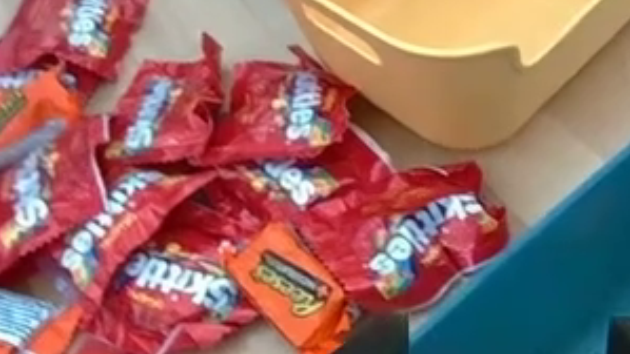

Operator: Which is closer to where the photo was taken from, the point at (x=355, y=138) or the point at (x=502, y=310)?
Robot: the point at (x=502, y=310)
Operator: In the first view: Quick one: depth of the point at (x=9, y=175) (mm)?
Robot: 350 mm
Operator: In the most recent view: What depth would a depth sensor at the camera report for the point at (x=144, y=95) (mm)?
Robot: 371 mm
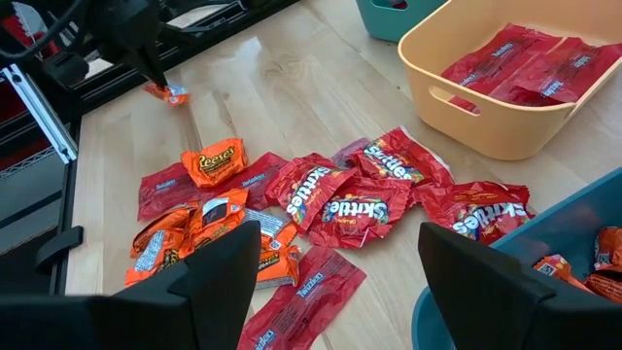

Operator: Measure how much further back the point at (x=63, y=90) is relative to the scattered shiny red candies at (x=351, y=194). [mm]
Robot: 222 mm
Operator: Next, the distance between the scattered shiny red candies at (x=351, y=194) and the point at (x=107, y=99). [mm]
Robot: 480 mm
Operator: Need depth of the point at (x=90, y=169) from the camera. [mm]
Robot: 437 mm
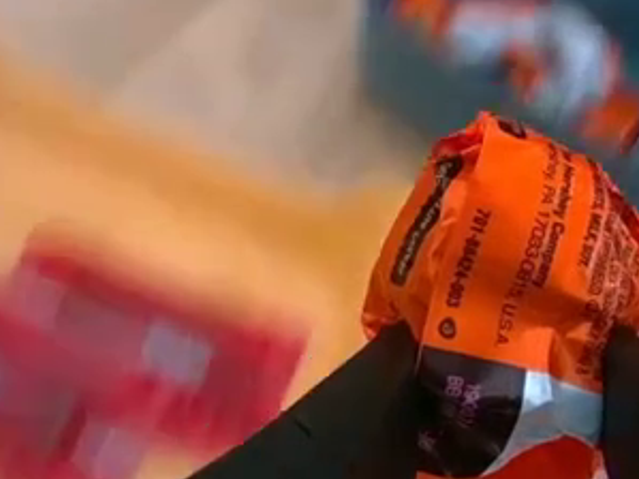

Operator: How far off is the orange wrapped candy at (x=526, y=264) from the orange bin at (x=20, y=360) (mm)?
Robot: 221 mm
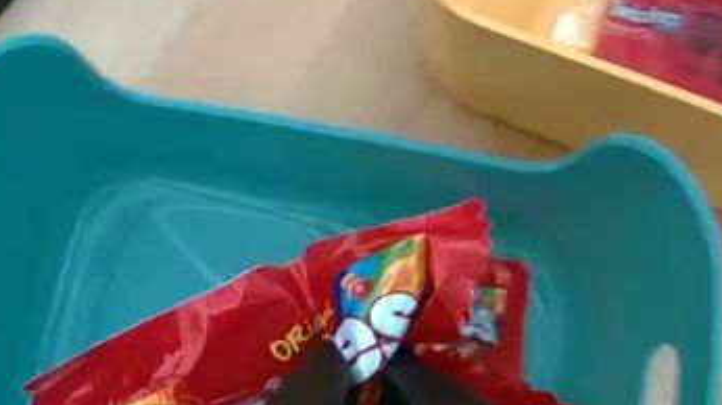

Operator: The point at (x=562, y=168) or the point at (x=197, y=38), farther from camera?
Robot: the point at (x=197, y=38)
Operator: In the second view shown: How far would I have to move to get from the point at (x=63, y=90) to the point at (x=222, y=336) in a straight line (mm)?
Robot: 596 mm
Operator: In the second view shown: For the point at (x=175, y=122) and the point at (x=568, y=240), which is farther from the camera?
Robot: the point at (x=175, y=122)
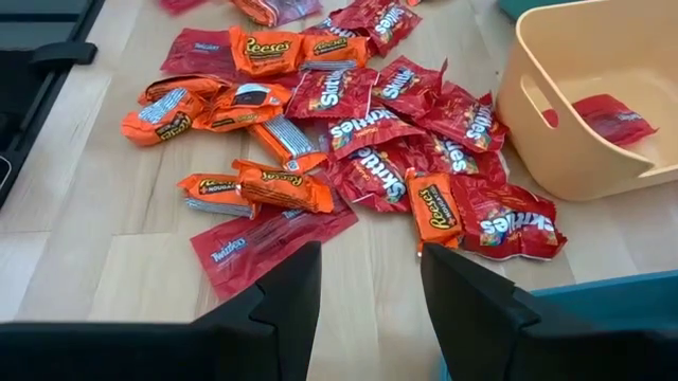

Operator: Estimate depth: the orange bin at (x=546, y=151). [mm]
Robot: 246 mm
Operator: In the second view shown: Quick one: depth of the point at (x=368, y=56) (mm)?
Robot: 406 mm
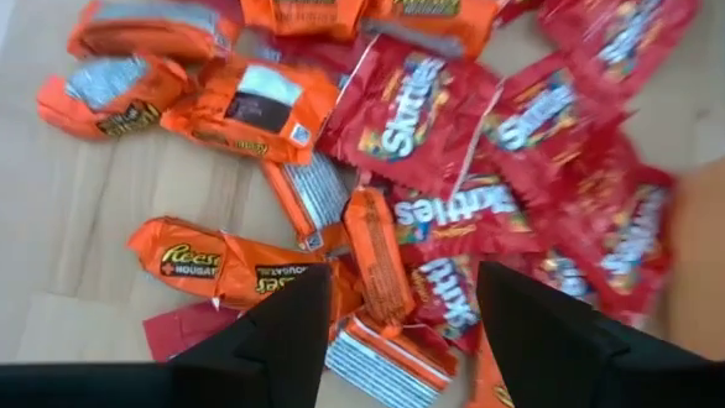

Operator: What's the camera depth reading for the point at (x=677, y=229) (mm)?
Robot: 194 mm
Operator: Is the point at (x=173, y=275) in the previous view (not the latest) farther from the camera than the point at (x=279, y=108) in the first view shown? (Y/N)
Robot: N
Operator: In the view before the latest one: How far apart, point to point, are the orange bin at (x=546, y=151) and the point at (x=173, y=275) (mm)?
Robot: 277 mm
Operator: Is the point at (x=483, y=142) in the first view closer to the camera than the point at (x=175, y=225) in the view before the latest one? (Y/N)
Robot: N
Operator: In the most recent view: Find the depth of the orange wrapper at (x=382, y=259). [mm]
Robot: 180 mm
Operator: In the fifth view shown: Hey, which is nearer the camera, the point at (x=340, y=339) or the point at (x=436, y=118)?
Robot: the point at (x=340, y=339)
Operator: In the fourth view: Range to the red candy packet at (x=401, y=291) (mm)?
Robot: 101 mm
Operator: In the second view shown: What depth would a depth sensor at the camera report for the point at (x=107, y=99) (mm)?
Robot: 531 mm
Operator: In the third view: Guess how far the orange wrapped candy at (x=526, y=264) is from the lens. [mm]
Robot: 93 mm
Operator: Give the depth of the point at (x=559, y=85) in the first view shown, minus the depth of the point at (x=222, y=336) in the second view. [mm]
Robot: 225 mm
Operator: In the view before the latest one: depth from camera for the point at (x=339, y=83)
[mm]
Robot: 296 mm
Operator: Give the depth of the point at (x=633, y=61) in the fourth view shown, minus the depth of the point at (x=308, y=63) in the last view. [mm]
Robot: 48 mm
